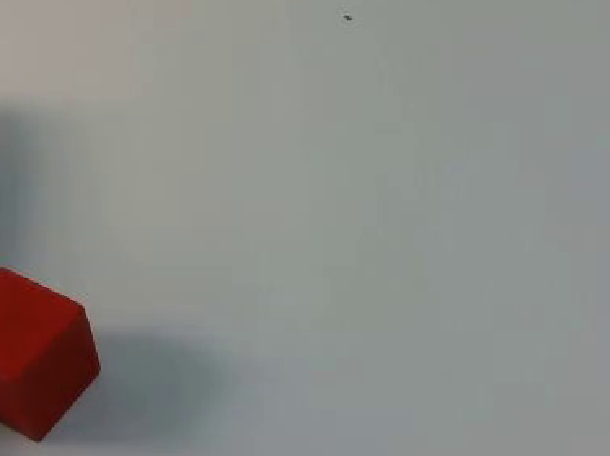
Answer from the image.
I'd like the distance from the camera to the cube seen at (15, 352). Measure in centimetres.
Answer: Around 43 cm.
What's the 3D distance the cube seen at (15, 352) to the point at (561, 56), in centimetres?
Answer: About 41 cm apart.
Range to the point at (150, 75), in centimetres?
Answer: The point at (150, 75) sits about 65 cm away.
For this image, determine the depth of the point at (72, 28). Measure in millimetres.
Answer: Depth: 693 mm.
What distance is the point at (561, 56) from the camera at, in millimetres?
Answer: I'd estimate 659 mm.
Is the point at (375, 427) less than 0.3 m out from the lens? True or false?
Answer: False
